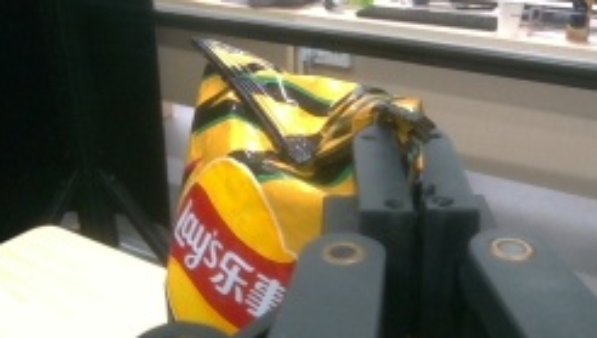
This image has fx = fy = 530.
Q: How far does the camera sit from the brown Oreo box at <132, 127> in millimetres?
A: I can't spot any brown Oreo box.
Q: At what distance from the camera does the crinkled bag at <243, 239> appear in millimetres?
A: Its depth is about 125 mm.
Q: closer to camera: pixel <71, 310> or pixel <518, 200>?
A: I'd say pixel <71, 310>.
